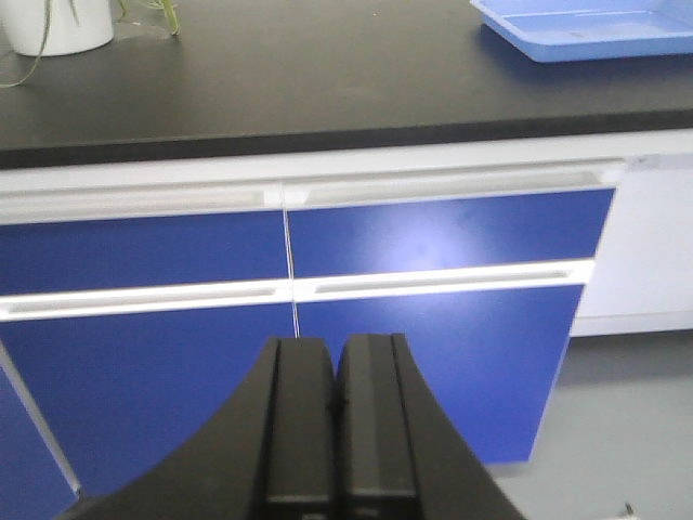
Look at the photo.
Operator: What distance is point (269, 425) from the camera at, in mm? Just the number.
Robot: 89
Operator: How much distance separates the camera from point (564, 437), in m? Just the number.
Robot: 1.100
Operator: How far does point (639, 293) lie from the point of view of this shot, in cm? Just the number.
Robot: 121.2
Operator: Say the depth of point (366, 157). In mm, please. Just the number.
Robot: 553
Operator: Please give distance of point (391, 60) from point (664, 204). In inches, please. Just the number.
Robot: 28.2
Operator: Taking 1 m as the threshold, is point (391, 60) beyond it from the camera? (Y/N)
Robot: N.
